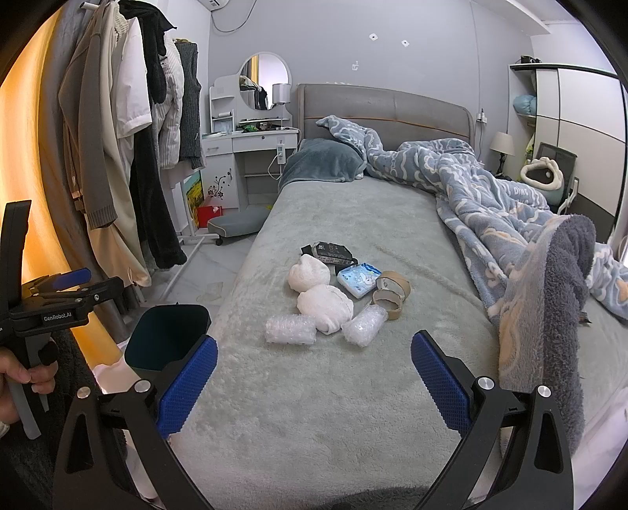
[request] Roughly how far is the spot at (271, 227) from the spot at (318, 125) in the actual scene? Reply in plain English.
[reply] About 1.195 m.
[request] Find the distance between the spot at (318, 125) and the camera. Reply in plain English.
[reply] It's about 1.463 m away.
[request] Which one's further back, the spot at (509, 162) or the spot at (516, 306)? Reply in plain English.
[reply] The spot at (509, 162), it's more distant.
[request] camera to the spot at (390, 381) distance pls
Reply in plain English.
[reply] The spot at (390, 381) sits about 0.243 m away.
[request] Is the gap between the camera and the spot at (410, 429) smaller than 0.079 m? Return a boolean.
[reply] False
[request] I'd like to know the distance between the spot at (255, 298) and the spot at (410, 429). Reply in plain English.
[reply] Just about 0.294 m.
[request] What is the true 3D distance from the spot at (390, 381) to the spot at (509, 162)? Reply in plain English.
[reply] 2.660 m
